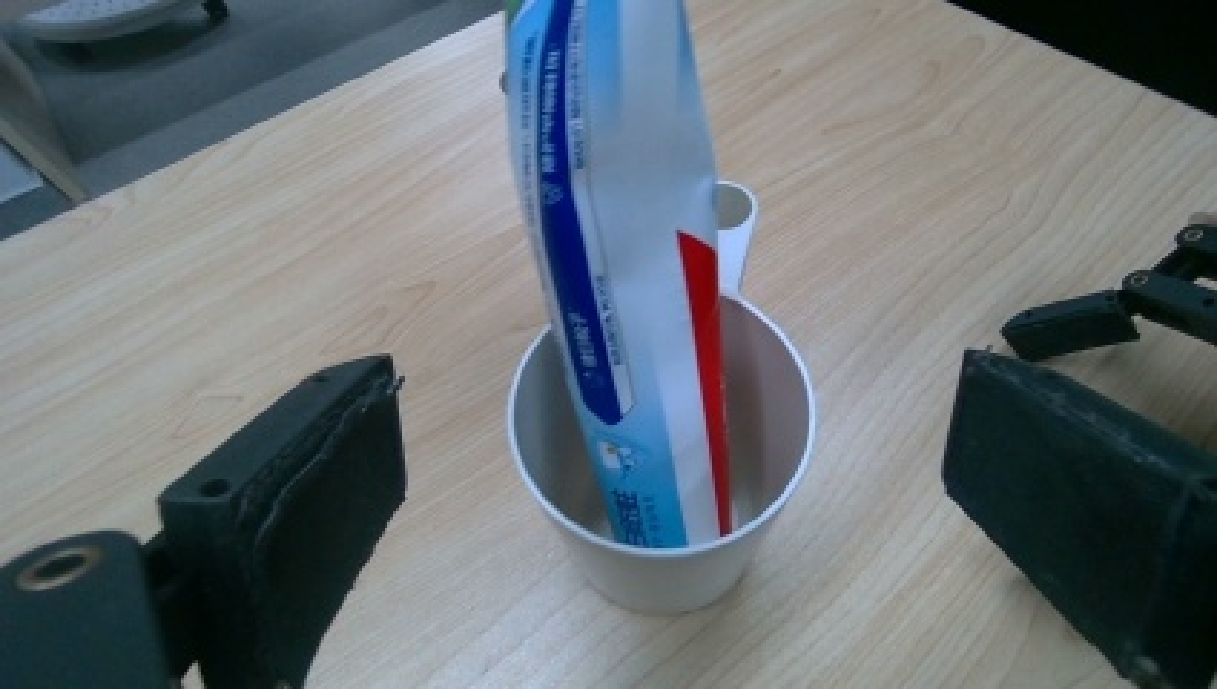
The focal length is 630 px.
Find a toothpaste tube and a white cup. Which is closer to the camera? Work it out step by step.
Toothpaste tube: at (607, 113), depth ≈ 12.7 cm
White cup: at (655, 581), depth ≈ 16.2 cm
Compare the depths: 12.7 < 16.2
Closer: toothpaste tube
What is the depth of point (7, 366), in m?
0.30
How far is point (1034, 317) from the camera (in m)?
0.24
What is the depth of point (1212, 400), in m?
0.24
